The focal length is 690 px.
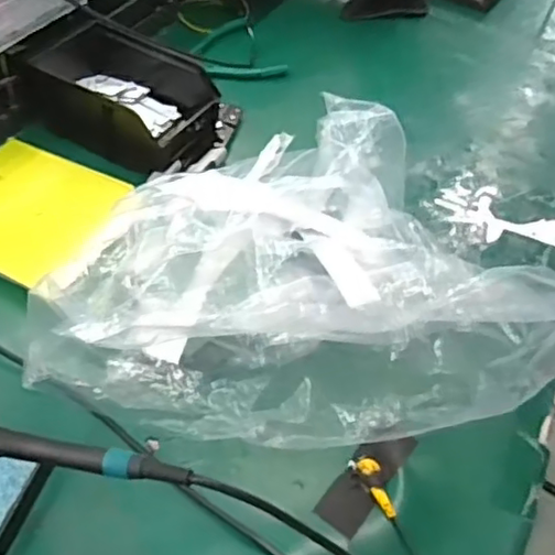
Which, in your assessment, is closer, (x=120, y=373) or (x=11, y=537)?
(x=11, y=537)

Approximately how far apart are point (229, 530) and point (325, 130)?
32.3 centimetres

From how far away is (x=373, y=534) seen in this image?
1.484 feet

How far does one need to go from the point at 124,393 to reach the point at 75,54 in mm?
421

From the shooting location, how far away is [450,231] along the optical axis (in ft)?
2.111

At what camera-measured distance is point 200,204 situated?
1.659 ft

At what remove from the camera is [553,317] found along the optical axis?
498mm

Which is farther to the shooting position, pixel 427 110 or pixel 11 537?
pixel 427 110

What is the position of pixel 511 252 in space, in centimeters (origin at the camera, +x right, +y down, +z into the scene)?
(20.5, -2.4, 63.8)

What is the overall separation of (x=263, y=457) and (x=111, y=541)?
0.376 ft

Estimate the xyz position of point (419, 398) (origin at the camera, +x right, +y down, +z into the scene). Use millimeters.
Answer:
(98, 85, 507)

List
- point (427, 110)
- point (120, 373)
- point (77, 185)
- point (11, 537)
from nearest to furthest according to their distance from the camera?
point (11, 537), point (120, 373), point (77, 185), point (427, 110)

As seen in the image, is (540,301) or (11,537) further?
(540,301)

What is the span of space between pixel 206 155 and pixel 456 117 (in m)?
0.300

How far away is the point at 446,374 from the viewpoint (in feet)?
1.748

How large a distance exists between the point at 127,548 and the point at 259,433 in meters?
0.113

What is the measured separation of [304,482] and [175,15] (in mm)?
613

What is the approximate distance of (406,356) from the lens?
1.718ft

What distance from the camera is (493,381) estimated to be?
52.4 centimetres

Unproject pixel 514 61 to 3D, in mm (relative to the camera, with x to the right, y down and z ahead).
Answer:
(294, -274, 886)

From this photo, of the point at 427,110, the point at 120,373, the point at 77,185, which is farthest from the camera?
the point at 427,110

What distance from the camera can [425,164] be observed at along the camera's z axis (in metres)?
0.720

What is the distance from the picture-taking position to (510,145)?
0.747 m
